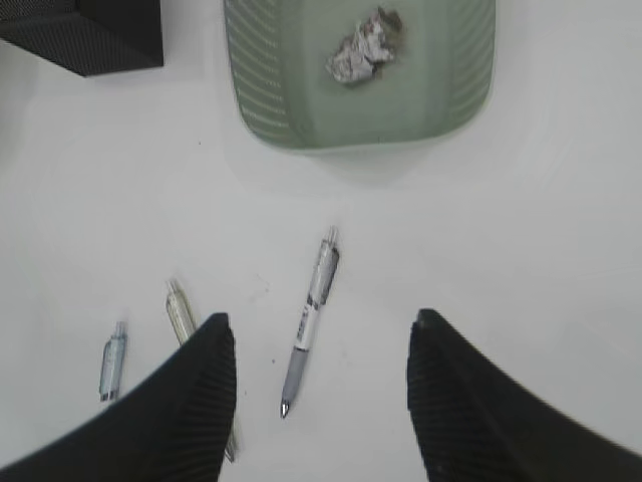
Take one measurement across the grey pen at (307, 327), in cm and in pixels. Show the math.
Physical size: about 14.7 cm
Opposite edges: (281, 416), (337, 229)
Size in pixels = sqrt((337 - 281)^2 + (416 - 229)^2) = 195 px
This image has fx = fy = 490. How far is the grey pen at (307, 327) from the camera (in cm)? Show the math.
Distance = focal length * physical size / size in pixels = 490 * 14.7 / 195 = 36.9 cm
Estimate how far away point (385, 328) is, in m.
0.37
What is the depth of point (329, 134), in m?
0.37
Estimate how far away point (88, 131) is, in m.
0.40
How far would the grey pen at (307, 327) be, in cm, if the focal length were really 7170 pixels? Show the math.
Distance = focal length * physical size / size in pixels = 7170 * 14.7 / 195 = 540.5 cm
